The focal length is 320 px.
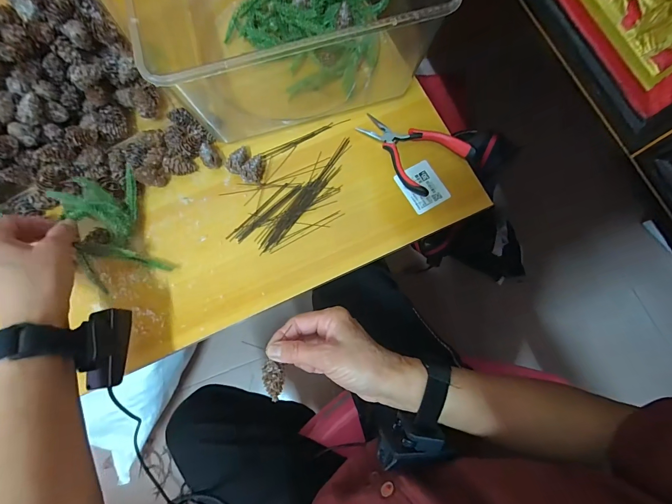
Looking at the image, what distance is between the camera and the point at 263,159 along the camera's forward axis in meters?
0.414

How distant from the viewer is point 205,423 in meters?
0.465

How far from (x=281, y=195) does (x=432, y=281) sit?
1.980 feet

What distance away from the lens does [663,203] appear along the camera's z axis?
0.800ft

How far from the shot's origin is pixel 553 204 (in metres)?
0.712

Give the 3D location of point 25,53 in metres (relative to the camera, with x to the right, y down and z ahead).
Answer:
(-0.342, -0.219, 0.356)

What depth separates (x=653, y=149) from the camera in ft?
0.778

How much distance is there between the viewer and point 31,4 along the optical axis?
1.120ft

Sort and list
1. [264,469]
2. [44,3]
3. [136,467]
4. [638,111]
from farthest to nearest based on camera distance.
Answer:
[136,467]
[264,469]
[44,3]
[638,111]

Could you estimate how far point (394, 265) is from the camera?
0.893 meters

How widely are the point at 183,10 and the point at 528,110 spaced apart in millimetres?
764

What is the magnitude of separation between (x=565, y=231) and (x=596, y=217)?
0.320ft

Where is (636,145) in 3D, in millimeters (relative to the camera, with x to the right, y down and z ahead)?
(229, -81, 246)

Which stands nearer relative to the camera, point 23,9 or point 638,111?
point 638,111

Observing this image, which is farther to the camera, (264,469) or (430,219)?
(264,469)

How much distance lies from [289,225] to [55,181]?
273 mm

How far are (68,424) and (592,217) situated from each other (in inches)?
31.44

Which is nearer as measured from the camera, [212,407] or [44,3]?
[44,3]

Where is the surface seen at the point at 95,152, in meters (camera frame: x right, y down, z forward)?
(-0.289, -0.120, 0.388)

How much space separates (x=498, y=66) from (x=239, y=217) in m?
0.824

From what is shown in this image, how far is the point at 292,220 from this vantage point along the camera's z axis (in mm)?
399

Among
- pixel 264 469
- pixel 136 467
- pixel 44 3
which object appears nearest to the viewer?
pixel 44 3

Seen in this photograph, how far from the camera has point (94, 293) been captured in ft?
1.240
